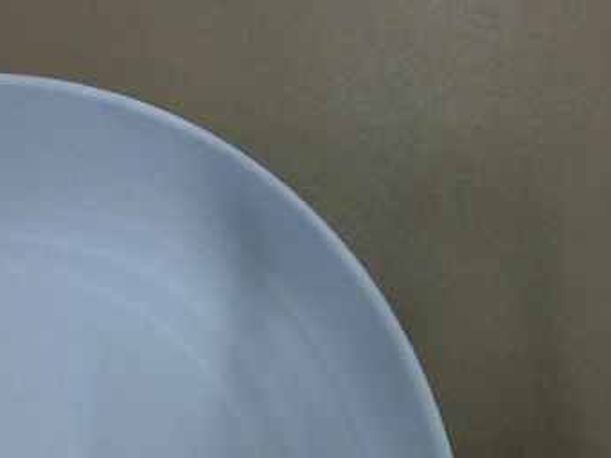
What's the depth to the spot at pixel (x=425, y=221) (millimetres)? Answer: 207 millimetres
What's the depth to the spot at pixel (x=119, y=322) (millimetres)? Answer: 202 millimetres
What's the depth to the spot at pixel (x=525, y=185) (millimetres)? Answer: 208 millimetres
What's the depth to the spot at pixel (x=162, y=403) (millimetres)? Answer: 194 millimetres
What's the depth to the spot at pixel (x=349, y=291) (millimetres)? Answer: 176 millimetres
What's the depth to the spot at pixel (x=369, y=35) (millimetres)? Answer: 229 millimetres
